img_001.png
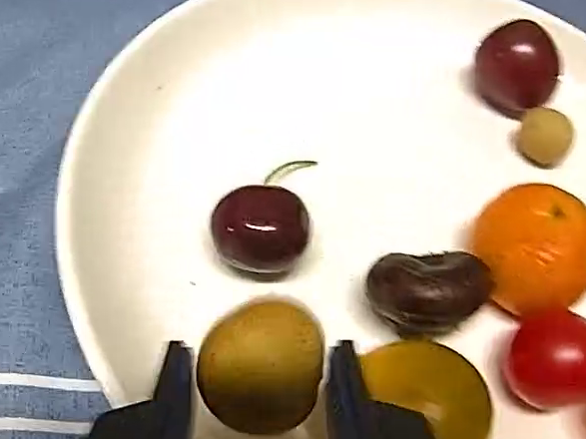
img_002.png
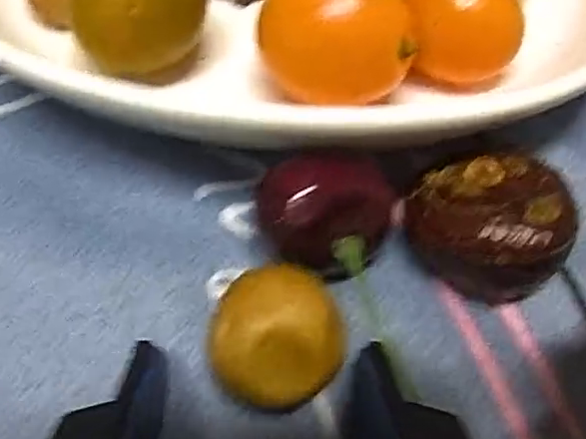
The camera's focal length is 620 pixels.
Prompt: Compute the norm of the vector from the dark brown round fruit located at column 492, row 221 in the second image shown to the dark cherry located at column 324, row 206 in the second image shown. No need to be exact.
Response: 36 mm or so.

